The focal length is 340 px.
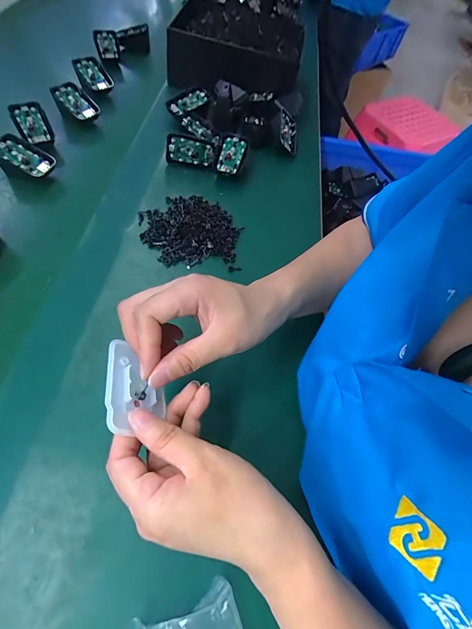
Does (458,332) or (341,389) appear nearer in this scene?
(458,332)

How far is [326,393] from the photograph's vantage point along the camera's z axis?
0.240 metres

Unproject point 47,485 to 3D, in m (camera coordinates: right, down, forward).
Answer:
(-0.147, 0.133, 0.264)

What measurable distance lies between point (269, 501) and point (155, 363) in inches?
4.21

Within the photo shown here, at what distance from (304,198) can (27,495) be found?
0.603 meters

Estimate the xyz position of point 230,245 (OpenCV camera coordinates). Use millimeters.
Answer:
(-8, -86, 424)

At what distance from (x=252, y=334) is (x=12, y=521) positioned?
0.225m

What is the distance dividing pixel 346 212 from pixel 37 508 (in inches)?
31.04

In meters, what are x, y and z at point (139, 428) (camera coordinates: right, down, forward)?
(-0.058, 0.069, 0.204)

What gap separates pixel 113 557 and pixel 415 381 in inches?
9.77

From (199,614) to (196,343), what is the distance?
18.0 centimetres

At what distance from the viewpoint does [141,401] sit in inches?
8.96

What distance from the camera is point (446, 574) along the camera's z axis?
145mm

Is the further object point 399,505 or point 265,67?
point 265,67

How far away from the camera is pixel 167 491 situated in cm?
18.1

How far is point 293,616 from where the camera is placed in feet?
0.561

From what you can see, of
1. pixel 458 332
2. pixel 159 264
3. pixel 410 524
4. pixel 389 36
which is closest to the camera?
pixel 410 524

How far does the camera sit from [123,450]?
202 millimetres

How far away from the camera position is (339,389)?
0.228 m

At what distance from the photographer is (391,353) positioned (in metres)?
0.203

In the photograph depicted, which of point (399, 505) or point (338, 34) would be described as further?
point (338, 34)

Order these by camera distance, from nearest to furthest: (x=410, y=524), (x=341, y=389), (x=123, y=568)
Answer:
(x=410, y=524) → (x=341, y=389) → (x=123, y=568)

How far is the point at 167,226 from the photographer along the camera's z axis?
424 millimetres
